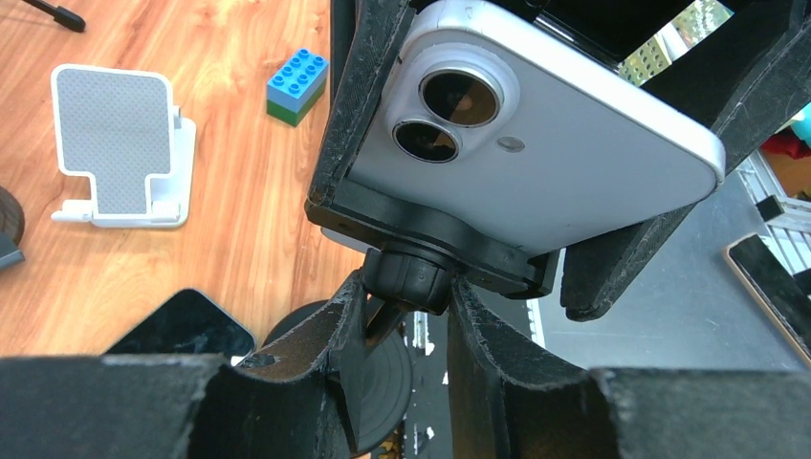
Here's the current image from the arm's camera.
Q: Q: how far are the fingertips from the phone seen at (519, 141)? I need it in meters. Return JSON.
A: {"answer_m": 0.076}
